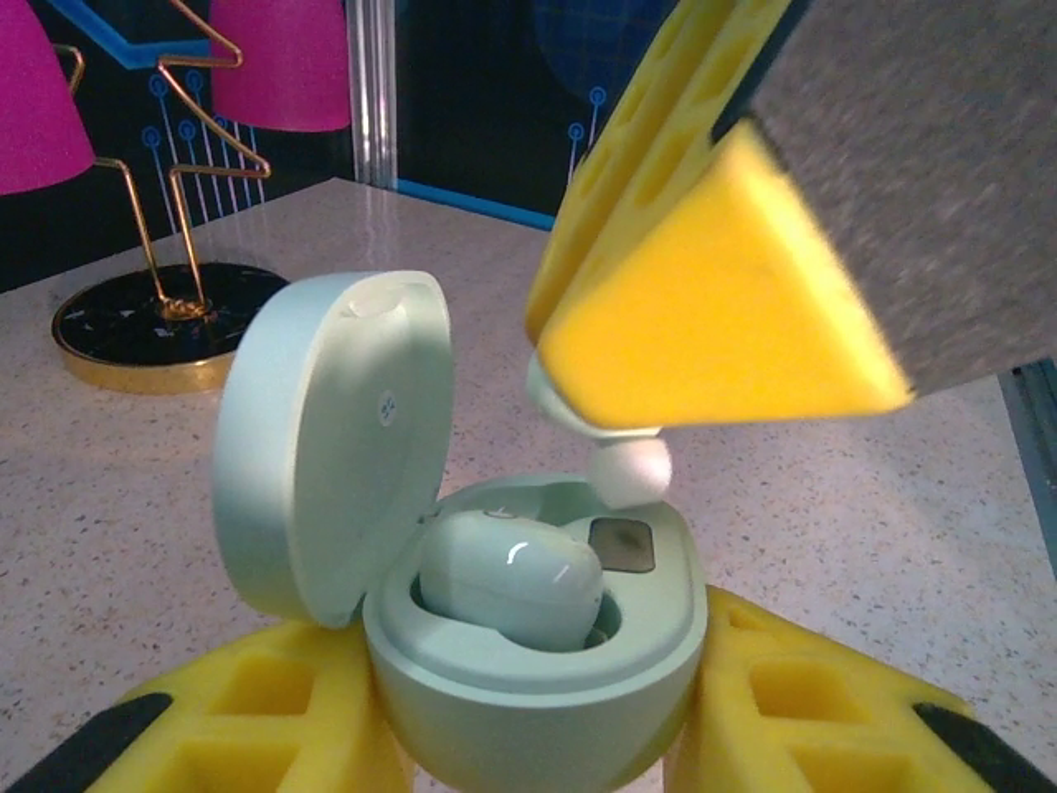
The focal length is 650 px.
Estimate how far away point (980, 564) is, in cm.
33.6
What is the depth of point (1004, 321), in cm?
6.0
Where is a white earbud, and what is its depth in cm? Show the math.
Location: (507, 574)
Endpoints: (423, 547), (598, 606)
Size in pixels = sqrt((598 - 423)^2 + (606 - 547)^2) = 185 px
Real size: about 2.0 cm
Distance = focal length * real size / size in pixels = 650 * 2.0 / 185 = 7.0 cm
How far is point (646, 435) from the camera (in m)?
0.08
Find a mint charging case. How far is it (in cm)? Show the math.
Location: (336, 405)
Endpoints: (240, 346), (665, 750)
Size in pixels = sqrt((665 - 240)^2 + (750 - 346)^2) = 586 px
Real size: about 5.9 cm
Distance = focal length * real size / size in pixels = 650 * 5.9 / 586 = 6.5 cm
